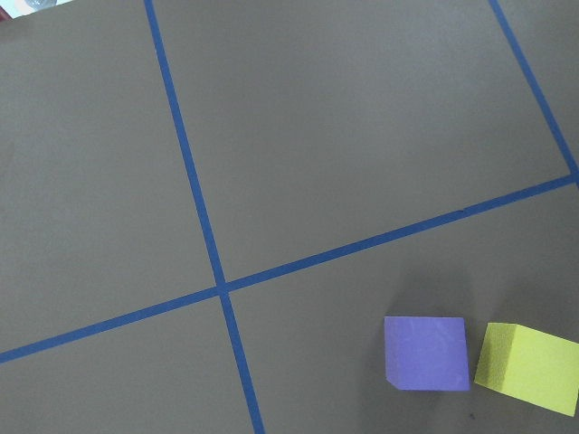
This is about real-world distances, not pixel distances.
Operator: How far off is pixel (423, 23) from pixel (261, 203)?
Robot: That's roughly 29.4 cm.
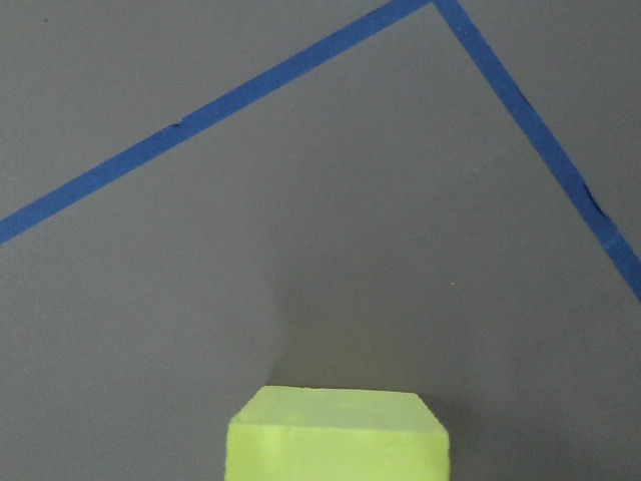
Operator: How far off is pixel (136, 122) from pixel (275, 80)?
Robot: That's roughly 6.7 cm.
